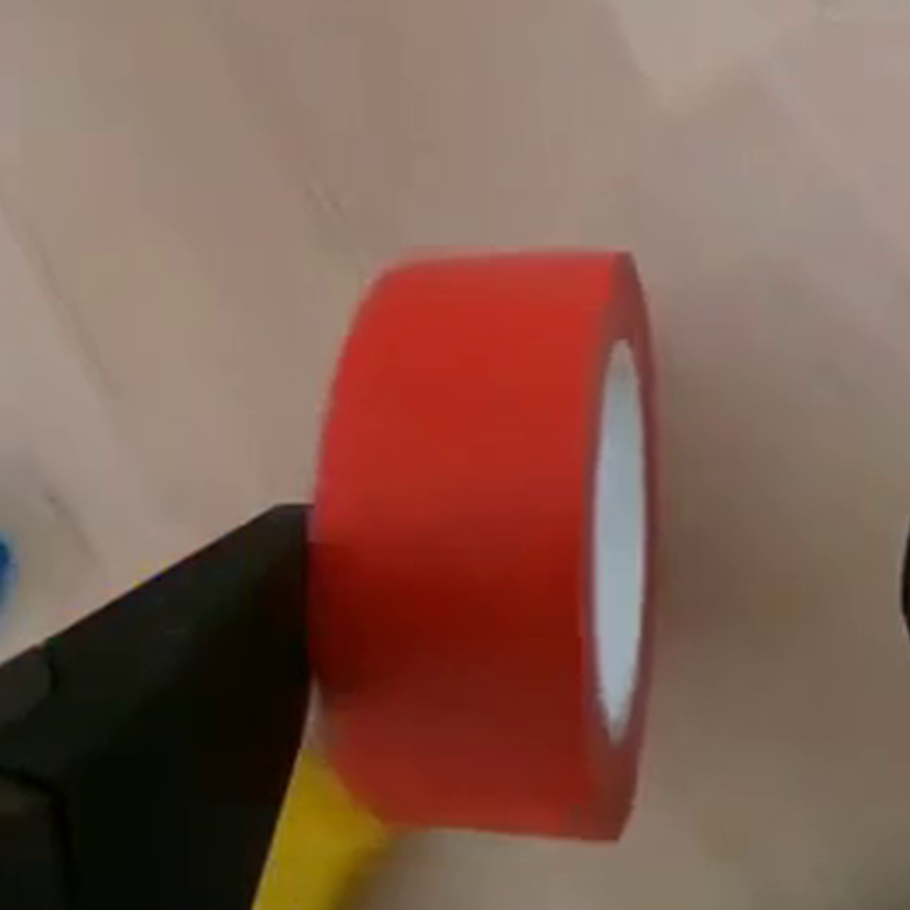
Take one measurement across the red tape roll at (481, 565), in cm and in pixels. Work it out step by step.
True size ≈ 5.5 cm
Edge pixels: (483, 257), (483, 827)
Size in the image = 827 - 257 = 570 px
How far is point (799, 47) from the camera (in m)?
0.154
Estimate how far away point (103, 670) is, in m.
0.071
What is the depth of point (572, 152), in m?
0.160
